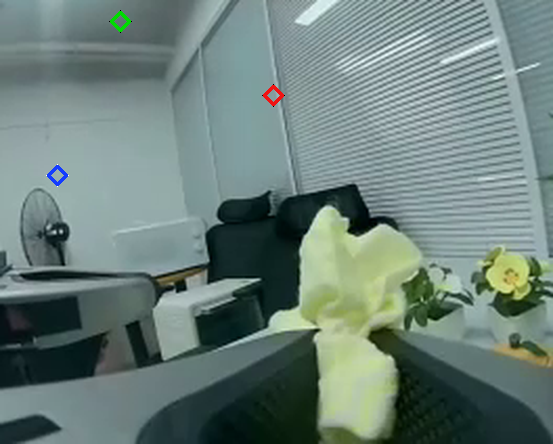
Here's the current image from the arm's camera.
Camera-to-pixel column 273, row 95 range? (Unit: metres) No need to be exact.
Maybe 1.6 m.
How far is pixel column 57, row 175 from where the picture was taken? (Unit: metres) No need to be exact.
Its depth is about 2.9 m.
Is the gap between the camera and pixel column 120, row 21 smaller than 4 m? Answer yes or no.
Yes.
